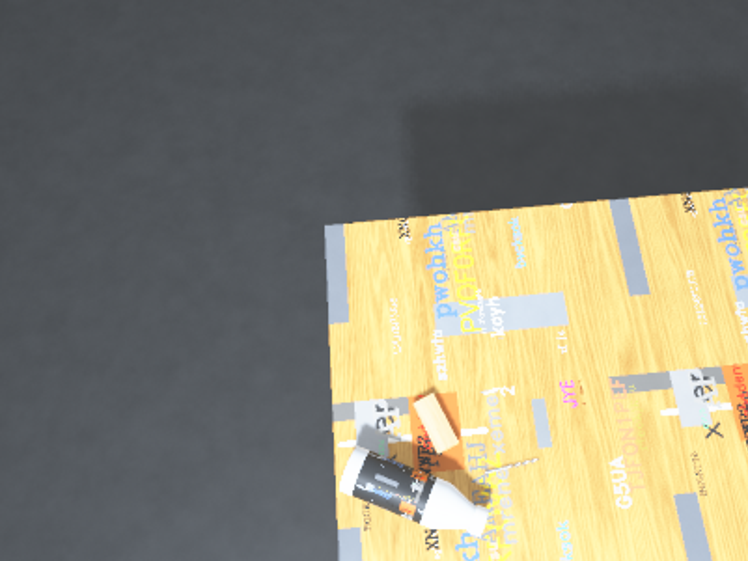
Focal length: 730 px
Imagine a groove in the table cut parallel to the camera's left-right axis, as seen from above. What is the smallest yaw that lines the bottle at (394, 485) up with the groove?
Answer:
23 degrees
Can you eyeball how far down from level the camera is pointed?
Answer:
68 degrees
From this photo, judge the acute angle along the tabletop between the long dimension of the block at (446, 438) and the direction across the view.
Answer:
64 degrees
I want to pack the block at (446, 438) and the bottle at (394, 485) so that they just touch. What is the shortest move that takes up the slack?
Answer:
0.027 m
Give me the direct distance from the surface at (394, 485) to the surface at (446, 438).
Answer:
0.085 m
